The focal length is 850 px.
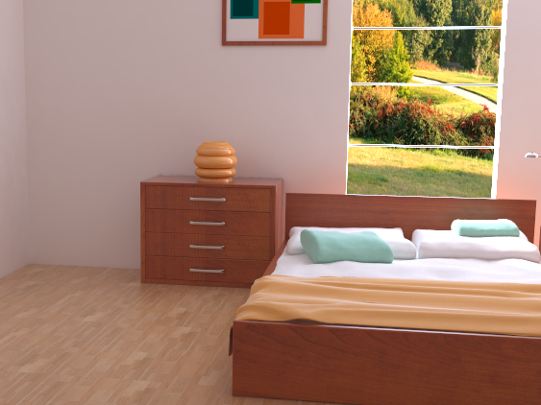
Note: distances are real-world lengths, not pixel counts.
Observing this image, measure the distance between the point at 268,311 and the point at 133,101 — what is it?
2528 millimetres

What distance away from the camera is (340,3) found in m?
5.20

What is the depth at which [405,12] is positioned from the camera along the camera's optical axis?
7183 millimetres

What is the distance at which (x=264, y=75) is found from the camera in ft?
17.4

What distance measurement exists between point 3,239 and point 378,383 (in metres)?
2.93

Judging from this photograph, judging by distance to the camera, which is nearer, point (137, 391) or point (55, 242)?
point (137, 391)

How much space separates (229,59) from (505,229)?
195 centimetres

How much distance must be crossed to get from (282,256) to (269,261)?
54 centimetres

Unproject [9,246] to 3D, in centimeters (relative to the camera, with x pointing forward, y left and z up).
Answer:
(530, 166, -28)

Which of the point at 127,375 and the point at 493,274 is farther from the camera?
the point at 493,274

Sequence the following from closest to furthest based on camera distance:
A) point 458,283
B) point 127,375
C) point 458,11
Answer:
point 127,375
point 458,283
point 458,11

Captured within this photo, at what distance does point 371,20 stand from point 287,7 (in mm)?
2125

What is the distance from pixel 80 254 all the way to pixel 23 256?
372mm

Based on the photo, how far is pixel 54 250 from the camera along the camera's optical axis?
561 cm

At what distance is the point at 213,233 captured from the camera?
5044 mm

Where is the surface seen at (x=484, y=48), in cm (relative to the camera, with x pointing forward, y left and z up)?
(714, -174, 126)

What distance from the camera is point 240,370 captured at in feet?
10.6

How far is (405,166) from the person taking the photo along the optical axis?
7339 millimetres

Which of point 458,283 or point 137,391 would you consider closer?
point 137,391

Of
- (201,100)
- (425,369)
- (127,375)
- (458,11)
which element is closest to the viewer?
(425,369)

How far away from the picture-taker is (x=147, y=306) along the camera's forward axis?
457cm

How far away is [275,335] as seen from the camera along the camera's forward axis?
3199 millimetres

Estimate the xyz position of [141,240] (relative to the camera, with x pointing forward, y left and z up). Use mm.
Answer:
(5096, 777, -229)
